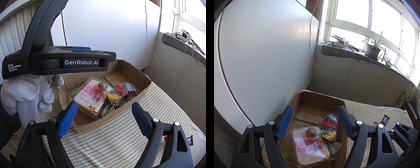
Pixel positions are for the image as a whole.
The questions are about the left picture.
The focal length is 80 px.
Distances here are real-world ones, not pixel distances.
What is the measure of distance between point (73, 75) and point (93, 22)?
0.193 meters

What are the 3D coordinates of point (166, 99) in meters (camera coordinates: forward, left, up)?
(0.241, -0.236, -0.062)

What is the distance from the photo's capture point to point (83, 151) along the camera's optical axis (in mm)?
147

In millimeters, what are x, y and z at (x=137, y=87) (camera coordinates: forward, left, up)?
(291, -128, -12)

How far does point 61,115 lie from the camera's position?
8.1 cm

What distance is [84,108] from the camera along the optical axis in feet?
0.637

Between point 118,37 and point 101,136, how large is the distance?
0.364 meters

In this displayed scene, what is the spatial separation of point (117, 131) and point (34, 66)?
0.214 meters

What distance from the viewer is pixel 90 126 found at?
15.6cm

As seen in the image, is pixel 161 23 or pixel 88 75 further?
pixel 161 23

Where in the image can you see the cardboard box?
[117,111]

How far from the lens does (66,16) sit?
0.539ft

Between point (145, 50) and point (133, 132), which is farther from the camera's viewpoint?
point (145, 50)

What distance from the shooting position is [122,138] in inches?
6.81

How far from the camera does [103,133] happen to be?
0.183 m

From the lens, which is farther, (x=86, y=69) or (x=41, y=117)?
(x=41, y=117)

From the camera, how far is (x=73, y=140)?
0.165 meters

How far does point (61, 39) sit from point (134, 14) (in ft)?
1.106
